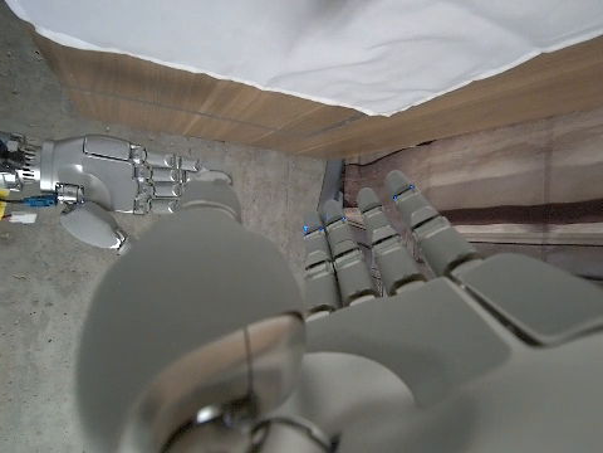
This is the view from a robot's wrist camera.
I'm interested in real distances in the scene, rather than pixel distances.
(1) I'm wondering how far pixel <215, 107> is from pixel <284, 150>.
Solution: 14.4 inches
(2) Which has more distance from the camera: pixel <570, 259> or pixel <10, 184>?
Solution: Pixel <570, 259>
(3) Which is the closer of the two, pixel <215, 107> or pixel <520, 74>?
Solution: Pixel <520, 74>
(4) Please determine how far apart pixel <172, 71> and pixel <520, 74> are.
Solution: 18.7 inches
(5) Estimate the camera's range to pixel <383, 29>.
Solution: 11.4 inches
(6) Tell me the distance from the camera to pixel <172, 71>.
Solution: 16.3 inches
